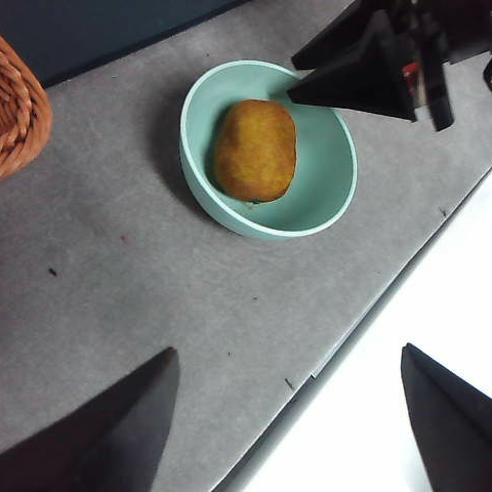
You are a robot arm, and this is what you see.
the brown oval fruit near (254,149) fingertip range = 19.8 cm
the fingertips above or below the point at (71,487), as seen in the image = above
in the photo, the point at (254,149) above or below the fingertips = above
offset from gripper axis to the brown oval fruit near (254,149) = 2.5 cm to the left; 2.5 cm up
